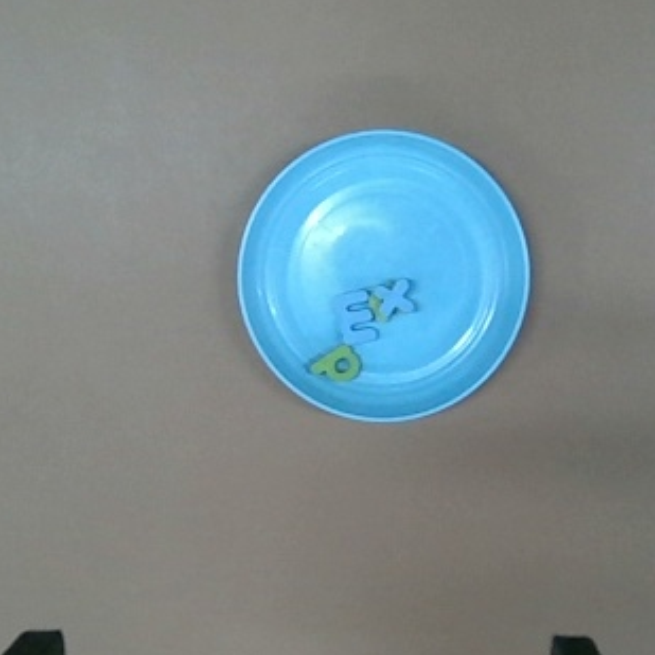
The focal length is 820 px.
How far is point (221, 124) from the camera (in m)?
0.573
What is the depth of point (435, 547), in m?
0.623
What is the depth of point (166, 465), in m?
0.616
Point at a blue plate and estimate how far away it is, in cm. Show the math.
Position in the image: (418, 223)
Edges: (280, 379), (487, 173)
Apparent size = sqrt((487 - 280)**2 + (379 - 173)**2) = 292 px
Actual size ~ 20.1 cm
Depth = focal length * actual size / apparent size = 820 * 20.1 / 292 = 56.4 cm
